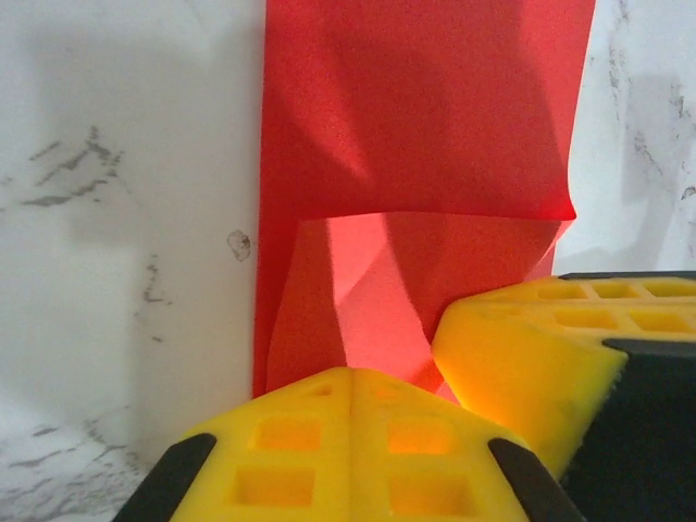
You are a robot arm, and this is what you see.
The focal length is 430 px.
Camera distance of the surface at <410, 160> (millimeters)? Roughly is fine. 90
Guess how far the surface at <493, 348> is from the lens. Report lengths in millimeters. Roughly is fine. 87
From where this photo was taken, how far away is the surface at <638, 442> (millimeters)? Roughly is fine. 69
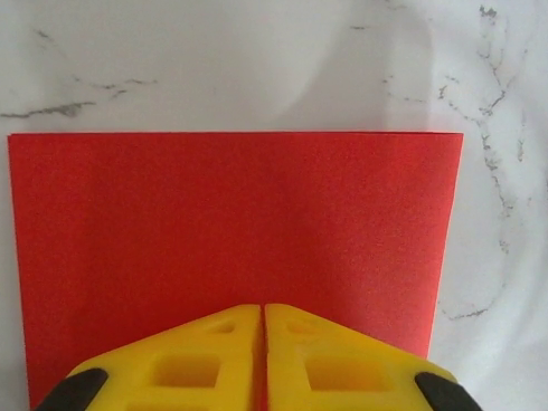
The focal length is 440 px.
Camera distance of the surface at <229, 259> (millimeters)? Roughly is fine. 85
Guess how far the surface at <94, 135> is from the lens. Report lengths in millimeters. Roughly is fine. 66
From where this photo was taken, how far away is the surface at <225, 395> (millimeters)? Roughly is fine. 58
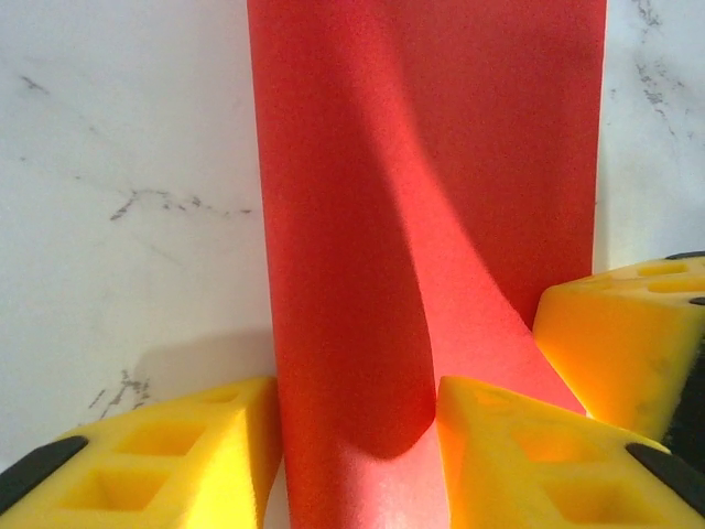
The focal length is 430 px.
Camera distance of the surface at <514, 93> (millimeters)? Roughly is fine. 97
Guess how far the surface at <177, 40> is from the lens. Report lengths in millimeters. Roughly is fine. 74
From where this photo was taken, how far away is the surface at <564, 339> (millimeters)? Roughly is fine. 99
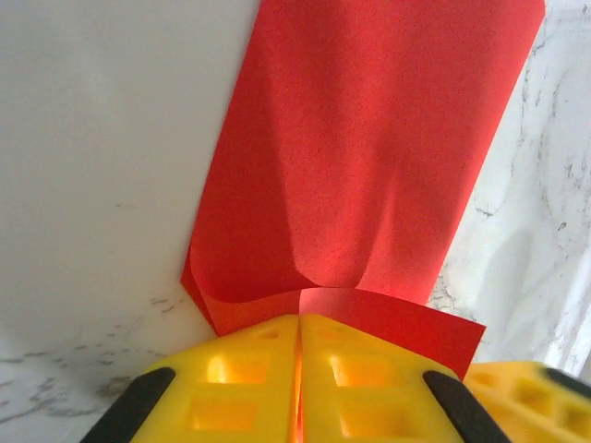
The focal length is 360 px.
Camera distance of the surface at <476, 45> (millimeters)? Roughly is fine. 105
Guess how far the surface at <438, 19> is from the lens. Report lengths in millimeters. Roughly is fine. 91
From where this photo was taken, how far away is the surface at <536, 175> (millimeters)? Roughly is fine. 170
